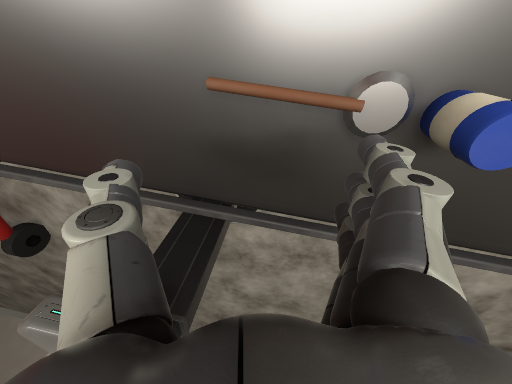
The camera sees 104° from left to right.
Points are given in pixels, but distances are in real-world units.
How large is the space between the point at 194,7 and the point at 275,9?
94 mm

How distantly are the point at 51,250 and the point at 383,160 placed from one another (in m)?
3.575

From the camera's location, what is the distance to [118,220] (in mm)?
91

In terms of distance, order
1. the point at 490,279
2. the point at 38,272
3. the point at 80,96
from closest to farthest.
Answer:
the point at 80,96 < the point at 490,279 < the point at 38,272

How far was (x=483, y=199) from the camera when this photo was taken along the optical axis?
30.7 centimetres

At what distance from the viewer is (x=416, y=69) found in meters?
0.231

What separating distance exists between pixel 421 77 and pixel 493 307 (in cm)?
263.0

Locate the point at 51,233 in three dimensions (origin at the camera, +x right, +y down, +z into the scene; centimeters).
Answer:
(-227.9, 46.2, 222.9)

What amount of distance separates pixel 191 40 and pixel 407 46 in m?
0.251

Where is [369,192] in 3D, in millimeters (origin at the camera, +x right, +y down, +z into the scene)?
(76, 0, 134)

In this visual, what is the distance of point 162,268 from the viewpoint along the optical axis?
75.0 cm

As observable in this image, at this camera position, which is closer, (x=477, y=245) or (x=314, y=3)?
(x=314, y=3)

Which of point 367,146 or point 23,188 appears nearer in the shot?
point 367,146

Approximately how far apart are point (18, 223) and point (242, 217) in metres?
3.211

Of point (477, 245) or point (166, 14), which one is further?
point (477, 245)

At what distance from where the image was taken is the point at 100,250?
0.249ft

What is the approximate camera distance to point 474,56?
0.710 feet

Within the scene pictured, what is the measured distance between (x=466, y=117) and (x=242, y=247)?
1.752 metres

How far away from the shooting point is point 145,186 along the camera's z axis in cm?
40.9

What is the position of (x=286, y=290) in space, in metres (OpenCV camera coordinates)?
(0.321, 1.038, 2.108)

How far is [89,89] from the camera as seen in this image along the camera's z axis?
1.015ft

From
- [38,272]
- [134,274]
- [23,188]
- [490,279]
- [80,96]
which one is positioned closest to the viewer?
[134,274]

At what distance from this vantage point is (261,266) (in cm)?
193.6
